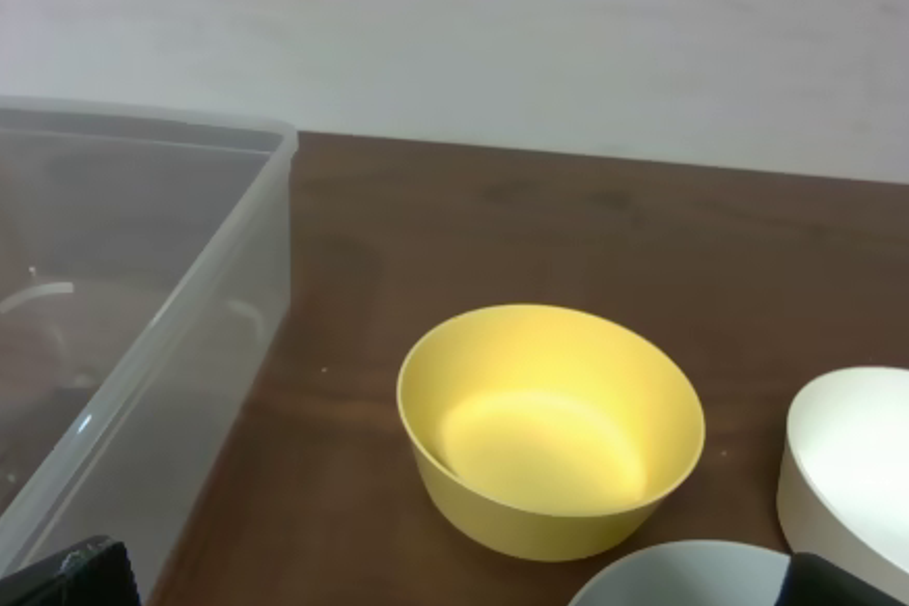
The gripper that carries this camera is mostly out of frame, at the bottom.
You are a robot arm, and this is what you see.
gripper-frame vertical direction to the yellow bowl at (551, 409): Down.
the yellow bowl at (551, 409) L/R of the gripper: Right.
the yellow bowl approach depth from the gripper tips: 21 centimetres.
